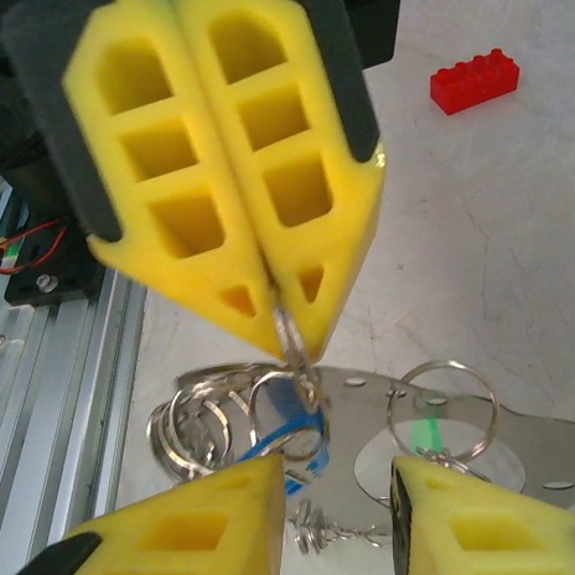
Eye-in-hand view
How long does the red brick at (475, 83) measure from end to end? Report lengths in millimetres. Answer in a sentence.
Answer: Measured along its longest side, the red brick at (475, 83) is about 70 millimetres.
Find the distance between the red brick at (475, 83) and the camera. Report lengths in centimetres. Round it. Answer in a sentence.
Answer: The estimated depth of the red brick at (475, 83) from the camera is 38 centimetres.
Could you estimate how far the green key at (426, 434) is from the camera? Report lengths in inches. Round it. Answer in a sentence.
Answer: The range from the camera to the green key at (426, 434) is 10 inches.
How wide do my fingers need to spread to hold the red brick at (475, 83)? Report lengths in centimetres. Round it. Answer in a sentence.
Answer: The width across the red brick at (475, 83) works out to 4 centimetres.
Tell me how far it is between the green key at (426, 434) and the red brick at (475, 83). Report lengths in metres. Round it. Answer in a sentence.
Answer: The Euclidean distance from the green key at (426, 434) to the red brick at (475, 83) measures 0.28 metres.
